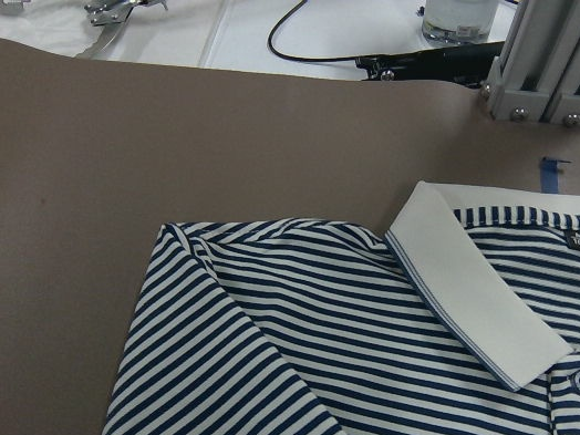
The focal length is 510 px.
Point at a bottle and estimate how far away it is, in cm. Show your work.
Location: (454, 22)
Edge pixels: (423, 22), (492, 22)
Size in pixels = 492 - 423 = 69 px
Real size: about 6.9 cm
Distance from the camera = focal length * real size / size in pixels = 510 * 6.9 / 69 = 51.0 cm
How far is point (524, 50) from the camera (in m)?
0.278
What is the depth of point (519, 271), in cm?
25.8
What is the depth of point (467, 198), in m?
0.274
